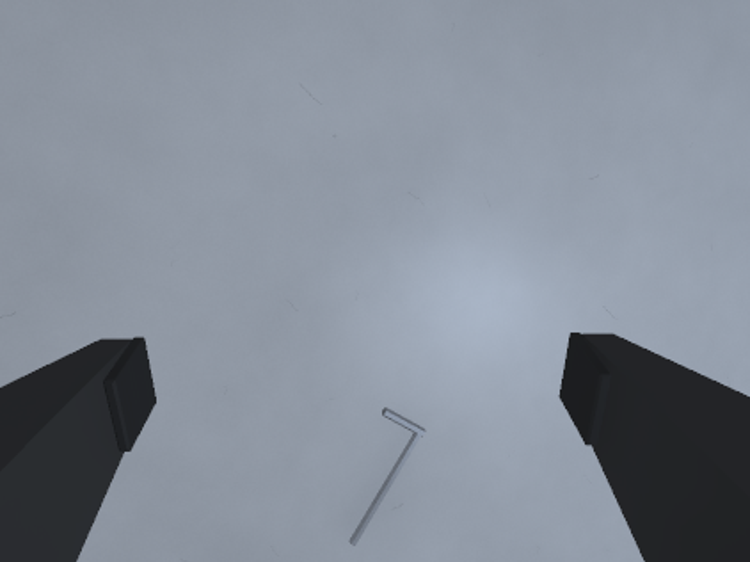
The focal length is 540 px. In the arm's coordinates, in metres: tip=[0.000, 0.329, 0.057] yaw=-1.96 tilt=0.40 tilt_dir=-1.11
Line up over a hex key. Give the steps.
Hex key: pixel (395, 470)
Spot straight below the gripper: (298, 301)
Gap right in the picture ≈ 0.036 m
Gap up in the picture ≈ -0.067 m
Picture right, in the arm's axes = (cos(yaw), sin(yaw)) = (cos(-1.96), sin(-1.96)) = (-0.379, -0.925)
Picture up, in the arm's axes = (-sin(yaw), cos(yaw)) = (0.925, -0.379)
Move = gap right · picture right + gap up · picture up = 0.036 · (-0.379, -0.925) + (-0.067) · (0.925, -0.379) = (-0.076, -0.008) m
Target = tip + move = (0.000, 0.329) + (-0.076, -0.008) = (-0.076, 0.321) m
Length of the move = √((-0.076)² + (-0.008)²) = 0.076 m
Lined up to begin with (within 0.02 m)? 0.076 ≥ 0.02, so no
